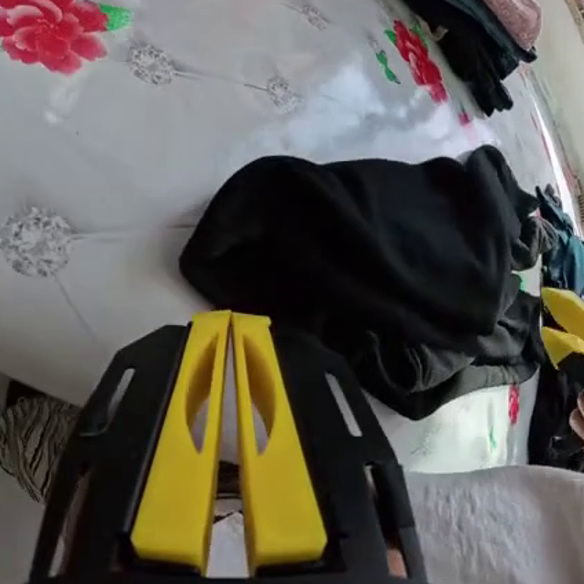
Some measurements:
Report the depth value at the spot at (306, 98).
Answer:
11.7 inches
What's the z-distance of the spot at (115, 470) from the camera?
Answer:
2.6 inches
Say the depth of the spot at (30, 17).
Answer:
5.9 inches
Guess how far the spot at (274, 467) is from the lens.
Answer:
2.8 inches
Estimate the camera's range to the spot at (265, 115).
Answer:
10.3 inches
Which one is less deep in the scene, the spot at (19, 356) or the spot at (412, 76)?
Answer:
the spot at (19, 356)
